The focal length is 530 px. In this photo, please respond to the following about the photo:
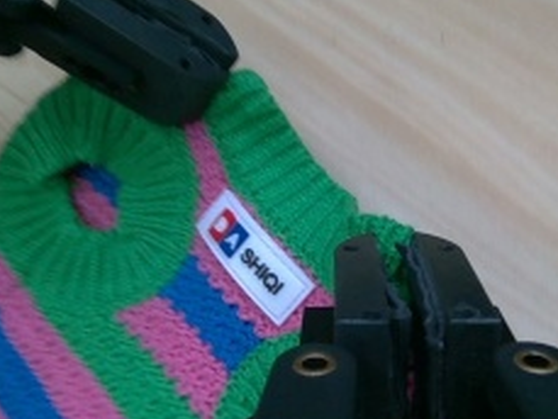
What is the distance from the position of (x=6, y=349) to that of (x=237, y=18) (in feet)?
0.627

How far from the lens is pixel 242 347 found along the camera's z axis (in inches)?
5.24

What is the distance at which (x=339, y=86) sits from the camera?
243mm

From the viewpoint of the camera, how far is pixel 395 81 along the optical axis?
0.790 feet

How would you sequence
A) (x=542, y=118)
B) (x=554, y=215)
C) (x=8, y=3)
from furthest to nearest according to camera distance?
(x=542, y=118) → (x=554, y=215) → (x=8, y=3)

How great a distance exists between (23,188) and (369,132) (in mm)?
130

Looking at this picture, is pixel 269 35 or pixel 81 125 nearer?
pixel 81 125

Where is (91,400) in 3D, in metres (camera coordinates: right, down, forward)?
(-0.048, 0.050, 0.142)

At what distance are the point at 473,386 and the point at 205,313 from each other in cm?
8.7

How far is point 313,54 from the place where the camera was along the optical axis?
25.8 centimetres

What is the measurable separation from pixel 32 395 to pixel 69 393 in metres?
0.010

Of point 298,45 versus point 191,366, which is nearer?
point 191,366

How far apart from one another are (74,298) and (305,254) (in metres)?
0.079

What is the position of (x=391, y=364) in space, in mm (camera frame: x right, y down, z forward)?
(16, 22, 73)

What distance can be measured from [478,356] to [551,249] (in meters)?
0.133

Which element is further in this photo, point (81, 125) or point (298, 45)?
point (298, 45)

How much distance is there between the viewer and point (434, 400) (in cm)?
7.2

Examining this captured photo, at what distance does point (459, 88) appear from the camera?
234 millimetres

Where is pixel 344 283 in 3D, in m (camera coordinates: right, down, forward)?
(0.010, 0.012, 0.082)

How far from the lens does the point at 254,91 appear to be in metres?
0.135

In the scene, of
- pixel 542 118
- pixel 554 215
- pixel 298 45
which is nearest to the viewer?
pixel 554 215

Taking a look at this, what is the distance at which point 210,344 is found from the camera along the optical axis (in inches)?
5.46

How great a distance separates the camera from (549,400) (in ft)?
0.182
